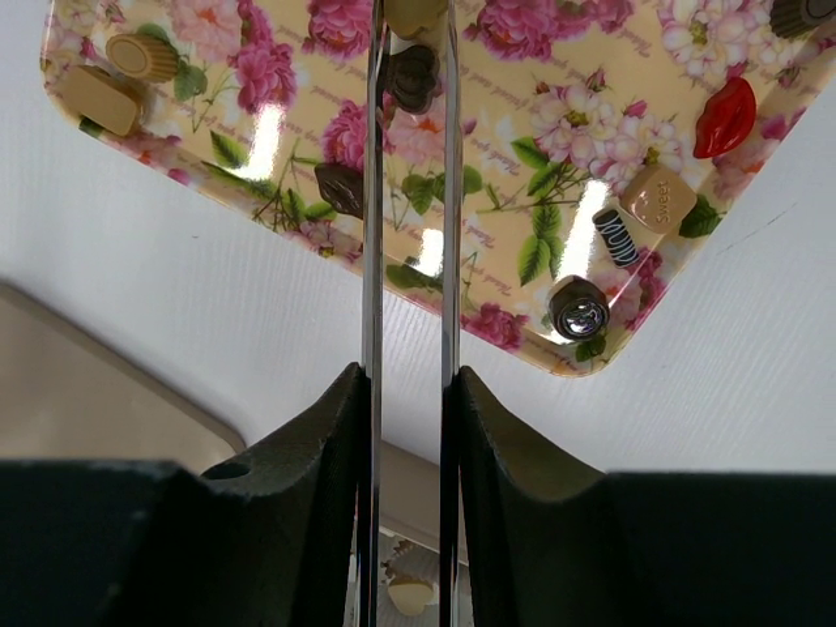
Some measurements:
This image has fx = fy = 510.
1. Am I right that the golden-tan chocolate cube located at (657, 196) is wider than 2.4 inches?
no
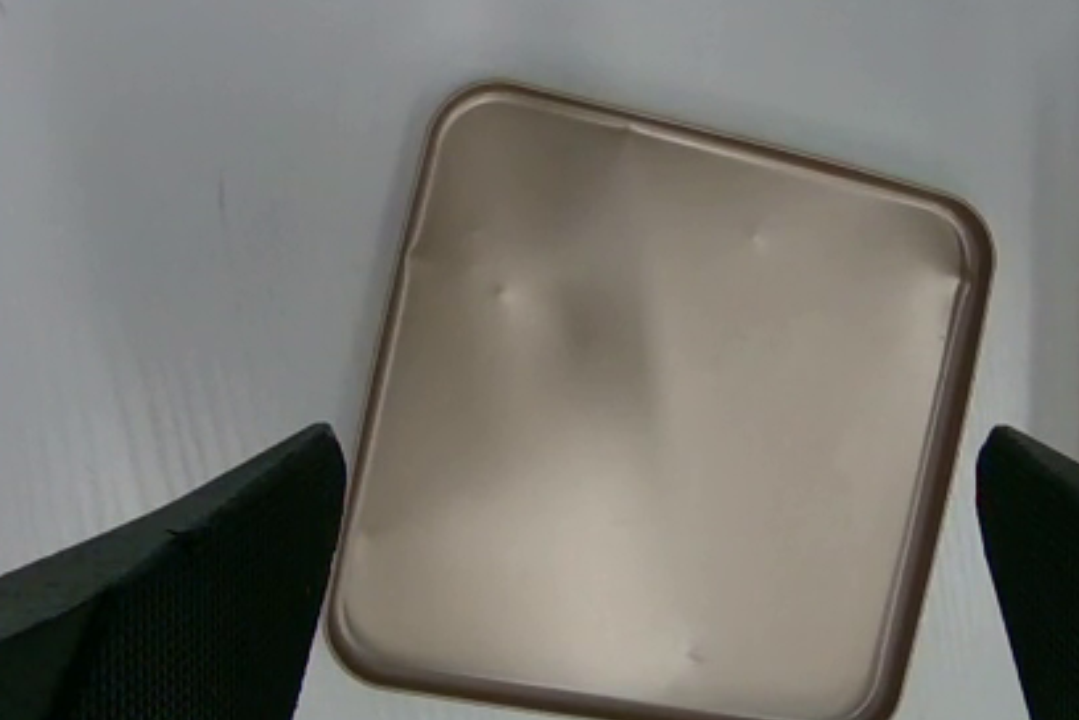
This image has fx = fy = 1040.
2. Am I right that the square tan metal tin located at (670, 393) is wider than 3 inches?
yes
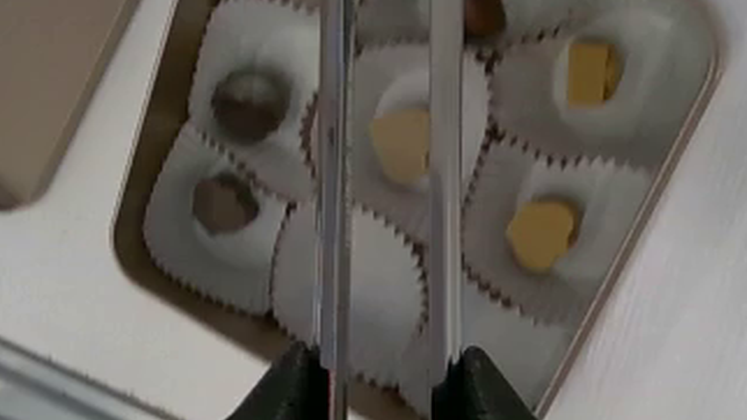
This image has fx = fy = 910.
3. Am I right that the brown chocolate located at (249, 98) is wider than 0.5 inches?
yes
